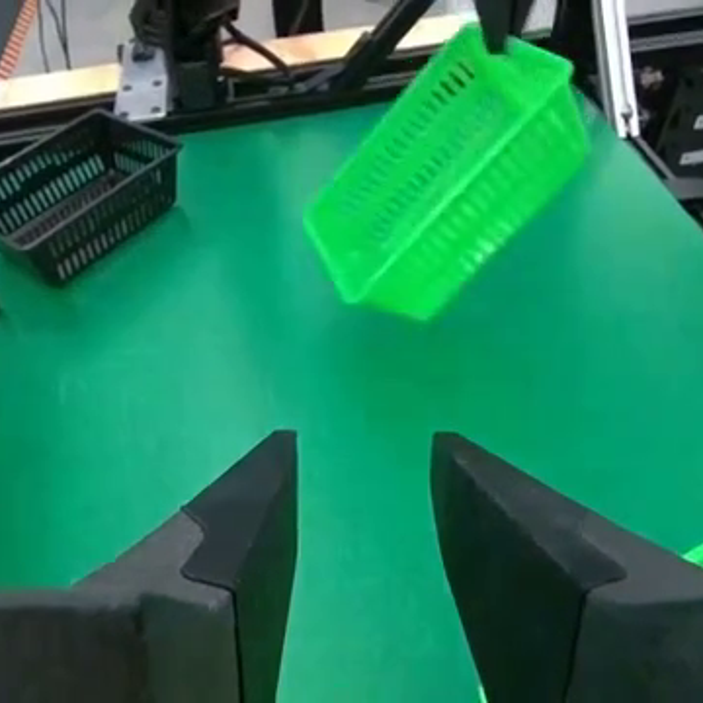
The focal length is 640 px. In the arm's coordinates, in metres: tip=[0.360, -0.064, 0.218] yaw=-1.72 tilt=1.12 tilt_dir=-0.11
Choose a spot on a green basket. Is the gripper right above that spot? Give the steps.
Green basket: at (469, 106)
Spot straight below the gripper: below the picture
Offset right in the picture ≈ 0.079 m
Offset up in the picture ≈ 0.308 m
Picture right, in the arm's axes = (cos(yaw), sin(yaw)) = (cos(-1.72), sin(-1.72)) = (-0.149, -0.989)
Picture up, in the arm's axes = (-sin(yaw), cos(yaw)) = (0.989, -0.149)
Move = offset right × picture right + offset up × picture up = 0.079 × (-0.149, -0.989) + 0.308 × (0.989, -0.149) = (0.293, -0.124) m
Goal = tip + move = (0.360, -0.064) + (0.293, -0.124) = (0.653, -0.188) m
Length of the move = √(0.293² + (-0.124)²) = 0.318 m
Lined up (within 0.02 m)? 0.318 ≥ 0.02, so no
